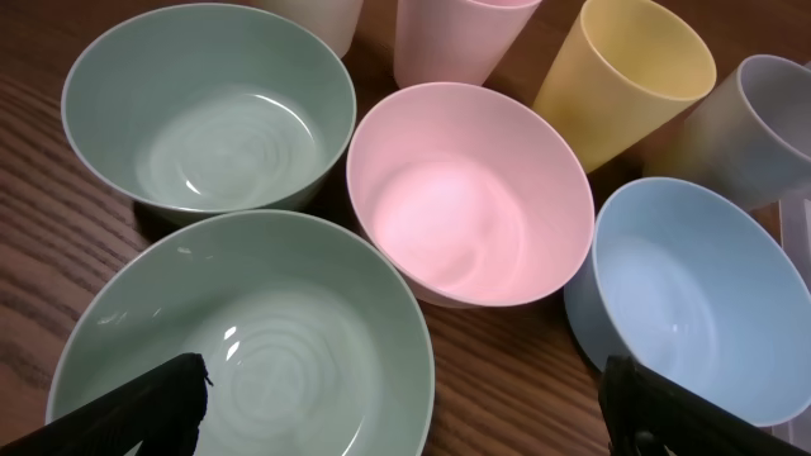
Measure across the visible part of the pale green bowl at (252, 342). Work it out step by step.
Real span ~ 11.6 cm
Opposite edges: (72, 333), (427, 333)
Span in pixels = 427 - 72 = 355 px
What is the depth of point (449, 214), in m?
0.23
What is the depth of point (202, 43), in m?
0.22
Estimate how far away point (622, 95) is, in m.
0.20
